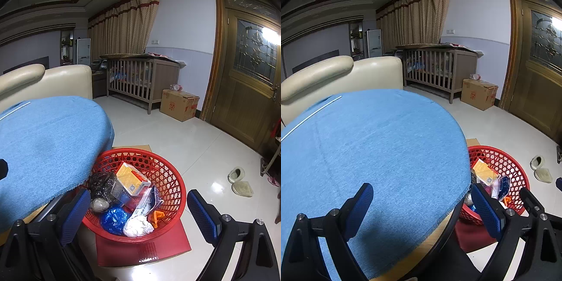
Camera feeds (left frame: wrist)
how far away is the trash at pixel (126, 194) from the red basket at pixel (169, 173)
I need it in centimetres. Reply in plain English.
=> Best guess: 12cm.
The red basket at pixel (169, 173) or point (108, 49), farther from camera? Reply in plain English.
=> Farther: point (108, 49)
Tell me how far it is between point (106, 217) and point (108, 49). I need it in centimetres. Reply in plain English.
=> Approximately 395cm.
